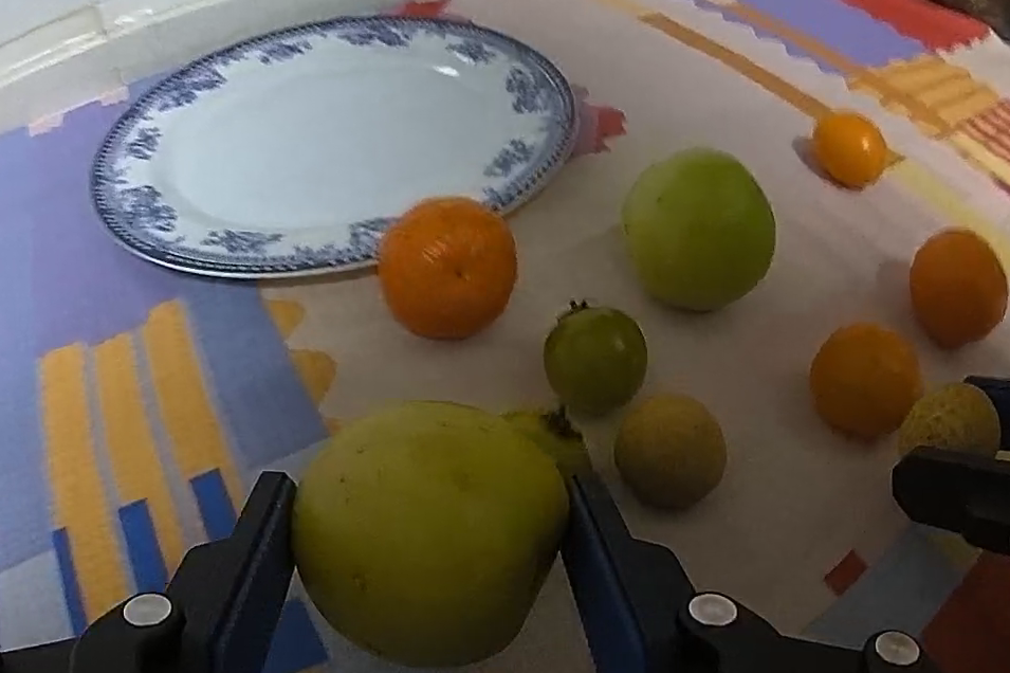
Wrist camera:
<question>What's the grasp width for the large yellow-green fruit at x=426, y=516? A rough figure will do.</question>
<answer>Probably around 0.04 meters.</answer>
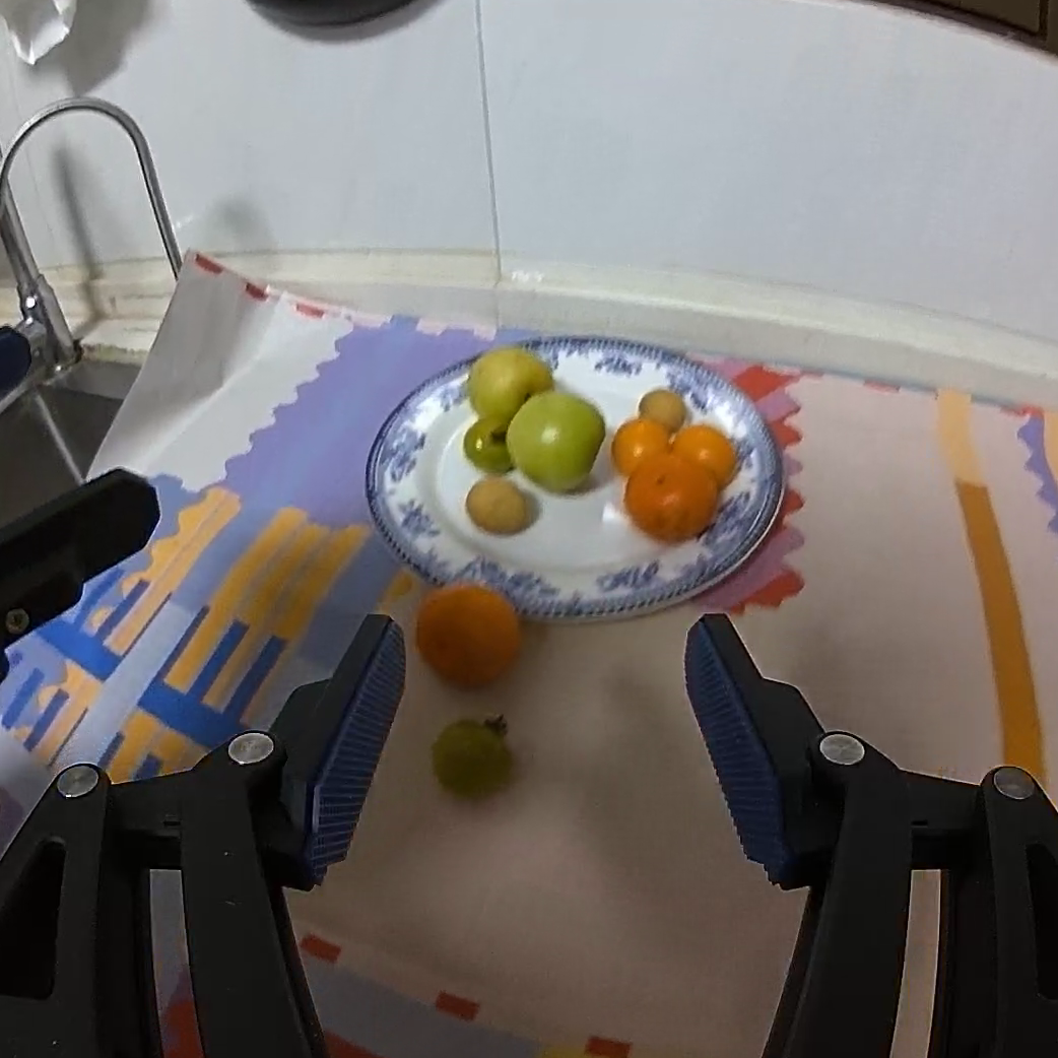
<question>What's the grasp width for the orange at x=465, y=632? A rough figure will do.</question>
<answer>Probably around 0.04 meters.</answer>
